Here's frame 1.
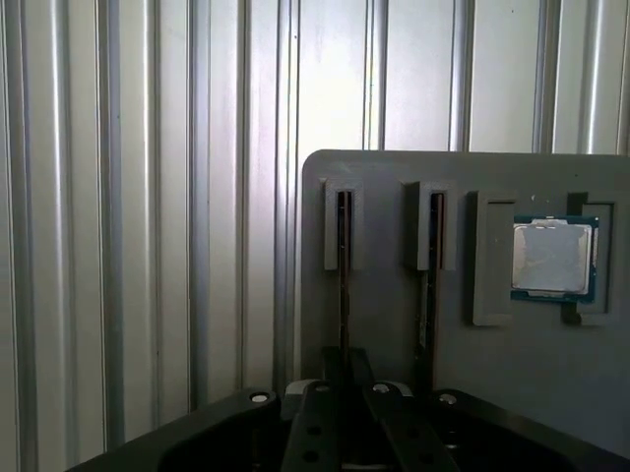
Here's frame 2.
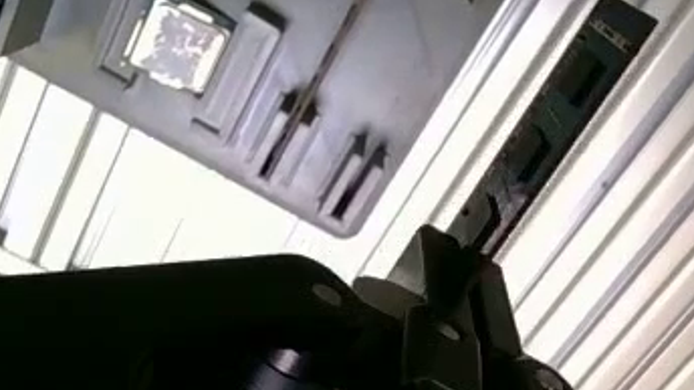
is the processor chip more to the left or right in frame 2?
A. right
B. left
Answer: B
